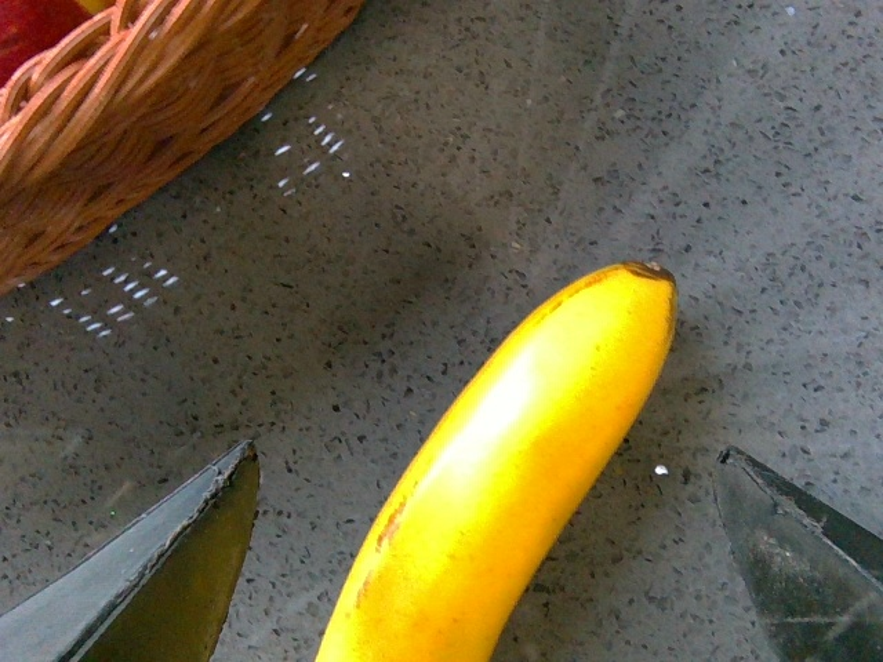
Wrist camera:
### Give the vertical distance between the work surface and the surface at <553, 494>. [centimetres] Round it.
3 cm

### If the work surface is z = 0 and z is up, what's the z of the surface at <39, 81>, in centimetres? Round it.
6 cm

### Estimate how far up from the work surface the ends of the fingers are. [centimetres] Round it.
6 cm

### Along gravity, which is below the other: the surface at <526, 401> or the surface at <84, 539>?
the surface at <84, 539>

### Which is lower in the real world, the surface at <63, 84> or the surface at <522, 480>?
the surface at <522, 480>

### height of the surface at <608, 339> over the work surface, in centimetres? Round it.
3 cm

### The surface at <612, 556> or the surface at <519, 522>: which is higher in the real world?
the surface at <519, 522>

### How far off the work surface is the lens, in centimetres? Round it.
16 cm

